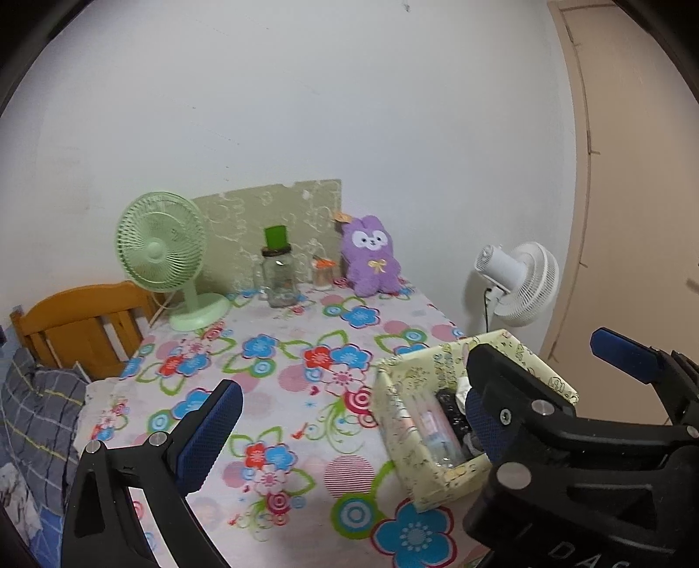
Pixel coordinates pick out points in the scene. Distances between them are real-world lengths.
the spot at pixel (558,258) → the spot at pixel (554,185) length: 35.4 cm.
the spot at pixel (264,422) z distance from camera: 32.6 cm.
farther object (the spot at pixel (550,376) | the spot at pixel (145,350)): The spot at pixel (145,350).
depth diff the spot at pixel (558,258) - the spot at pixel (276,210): 32.3 cm.
